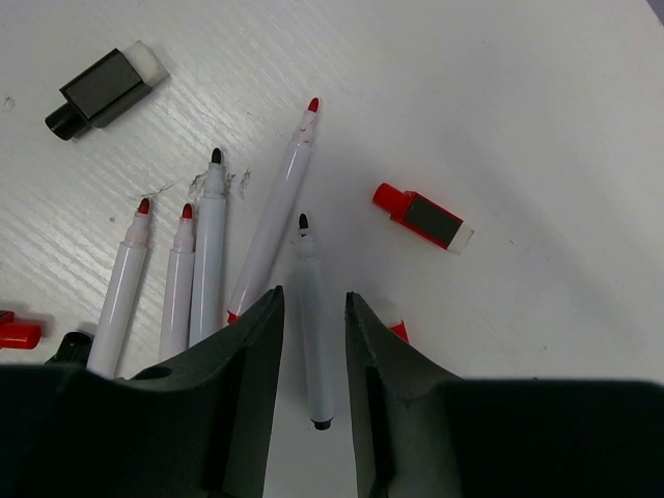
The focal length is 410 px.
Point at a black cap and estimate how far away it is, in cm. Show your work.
Position in the image: (65, 121)
Opposite edges: (53, 132), (78, 113)
Size in pixels = sqrt((78 - 53)**2 + (132 - 113)**2) = 31 px
Physical size ~ 1.0 cm
Depth = focal length * physical size / size in pixels = 410 * 1.0 / 31 = 13.2 cm
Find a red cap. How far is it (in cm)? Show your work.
Position in the image: (388, 197)
Opposite edges: (377, 189), (406, 209)
Size in pixels = sqrt((406 - 377)**2 + (209 - 189)**2) = 35 px
Physical size ~ 1.3 cm
Depth = focal length * physical size / size in pixels = 410 * 1.3 / 35 = 15.2 cm
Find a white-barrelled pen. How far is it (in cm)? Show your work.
Position in the image: (307, 270)
Opposite edges: (304, 215), (324, 428)
Size in pixels = sqrt((324 - 304)**2 + (428 - 215)**2) = 214 px
Physical size ~ 9.0 cm
Depth = focal length * physical size / size in pixels = 410 * 9.0 / 214 = 17.2 cm
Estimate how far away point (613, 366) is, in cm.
19.3
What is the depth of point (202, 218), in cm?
14.4
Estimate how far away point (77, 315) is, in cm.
14.9
